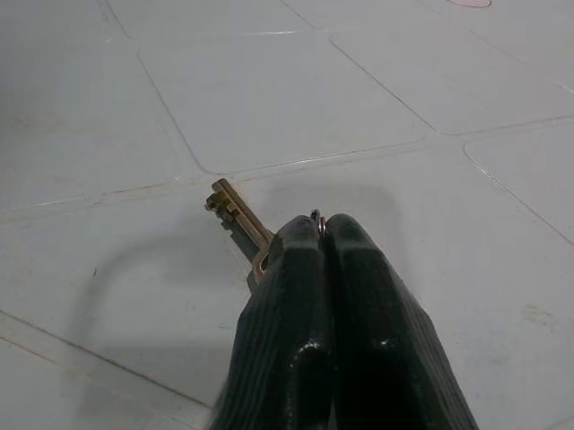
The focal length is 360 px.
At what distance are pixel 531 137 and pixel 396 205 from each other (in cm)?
9.5

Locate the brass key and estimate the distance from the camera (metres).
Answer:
(237, 212), 0.122 metres

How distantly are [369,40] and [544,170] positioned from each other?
12.9cm

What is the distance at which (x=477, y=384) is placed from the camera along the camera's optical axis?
95 millimetres

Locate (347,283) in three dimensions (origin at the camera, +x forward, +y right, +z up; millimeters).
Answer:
(69, 12, -14)

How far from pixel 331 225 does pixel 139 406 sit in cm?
6.5

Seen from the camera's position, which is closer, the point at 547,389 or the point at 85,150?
the point at 547,389

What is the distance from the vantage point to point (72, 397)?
84mm

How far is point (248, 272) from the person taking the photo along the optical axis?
0.363 feet

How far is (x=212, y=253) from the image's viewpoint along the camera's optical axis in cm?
11.3

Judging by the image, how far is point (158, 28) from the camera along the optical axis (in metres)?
0.21

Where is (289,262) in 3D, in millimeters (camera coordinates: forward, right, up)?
(74, 0, -11)

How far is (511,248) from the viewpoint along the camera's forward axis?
0.13 m

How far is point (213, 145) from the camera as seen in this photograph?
147 mm

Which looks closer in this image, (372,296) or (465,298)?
(372,296)

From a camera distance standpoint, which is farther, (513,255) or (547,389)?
(513,255)

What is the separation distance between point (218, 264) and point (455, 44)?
0.23 meters

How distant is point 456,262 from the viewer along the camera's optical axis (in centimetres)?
12.1
